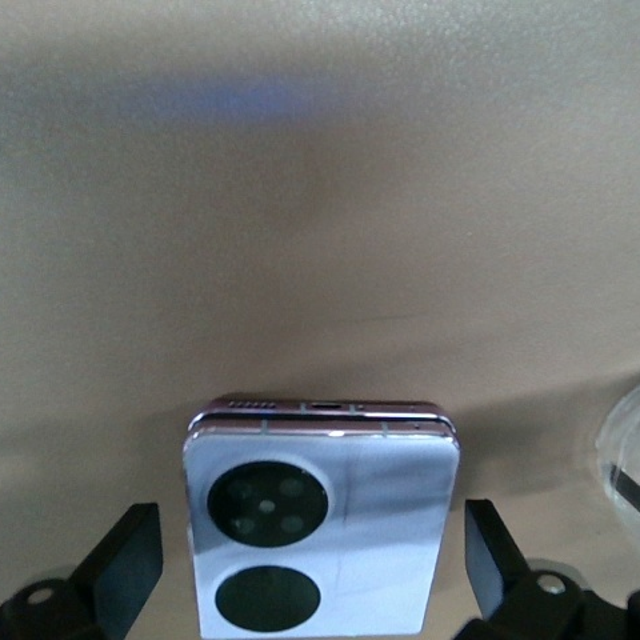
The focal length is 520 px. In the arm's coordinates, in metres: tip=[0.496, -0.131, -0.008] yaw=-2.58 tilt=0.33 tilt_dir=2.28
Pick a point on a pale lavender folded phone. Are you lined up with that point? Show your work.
Pale lavender folded phone: pixel (320, 527)
Where the gripper would land: (313, 509)
Offset right in the picture ≈ 0.003 m
Offset up in the picture ≈ 0.004 m
Picture right, in the arm's axes = (cos(yaw), sin(yaw)) = (cos(-2.58), sin(-2.58)) = (-0.846, -0.533)
Picture up, in the arm's axes = (-sin(yaw), cos(yaw)) = (0.533, -0.846)
Move = offset right * picture right + offset up * picture up = 0.003 * (-0.846, -0.533) + 0.004 * (0.533, -0.846) = (0.000, -0.005) m
Target = tip + move = (0.496, -0.131) + (0.000, -0.005) = (0.496, -0.136) m
Distance to move = sqrt(0.000^2 + (-0.005)^2) = 0.005 m
Lined up (within 0.02 m)? 0.005 < 0.02, so yes
